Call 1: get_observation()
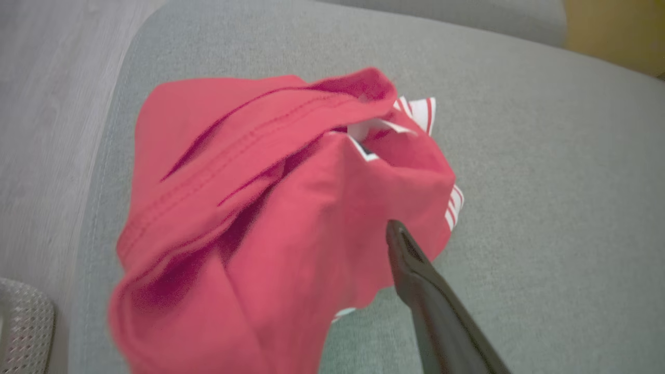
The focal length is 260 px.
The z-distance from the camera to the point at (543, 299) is twenty-six centimetres.
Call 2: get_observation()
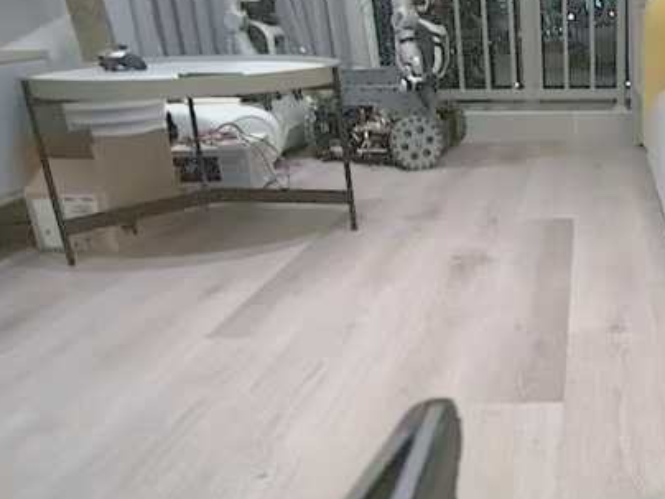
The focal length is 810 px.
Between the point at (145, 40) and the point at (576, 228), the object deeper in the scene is the point at (145, 40).
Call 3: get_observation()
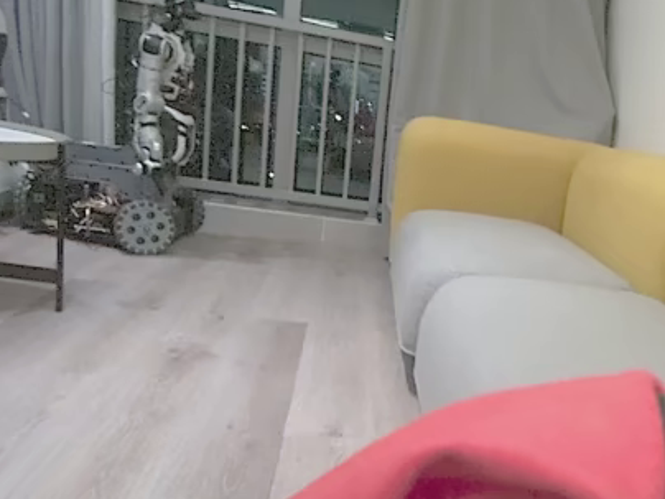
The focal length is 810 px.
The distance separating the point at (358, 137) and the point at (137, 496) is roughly two hundred seventy-two centimetres.
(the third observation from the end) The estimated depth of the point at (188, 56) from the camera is twenty-nine centimetres.
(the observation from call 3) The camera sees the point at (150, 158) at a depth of three hundred thirty-four centimetres.
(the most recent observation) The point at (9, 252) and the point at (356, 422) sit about one hundred seventy-one centimetres from each other.
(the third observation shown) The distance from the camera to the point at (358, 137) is four hundred one centimetres.
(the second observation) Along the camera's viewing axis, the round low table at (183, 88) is two hundred twenty-one centimetres out.
